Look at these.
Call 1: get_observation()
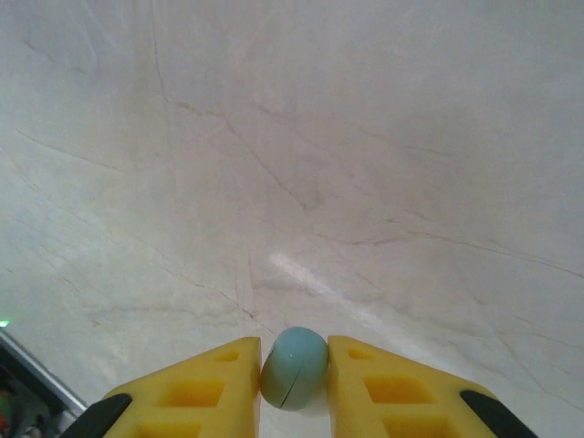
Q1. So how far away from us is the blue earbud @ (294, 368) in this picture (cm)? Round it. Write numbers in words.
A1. Eight centimetres

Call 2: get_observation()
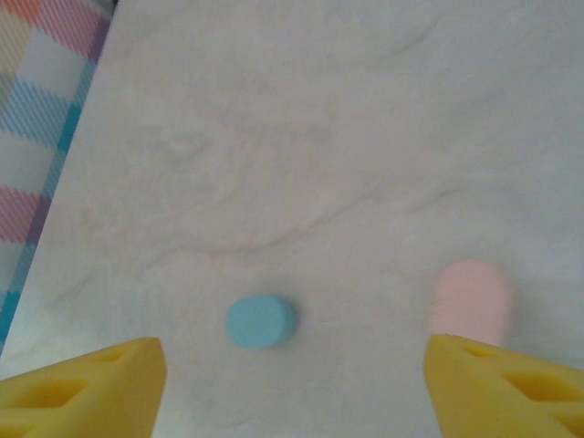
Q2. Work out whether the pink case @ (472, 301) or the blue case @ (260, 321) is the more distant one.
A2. The blue case

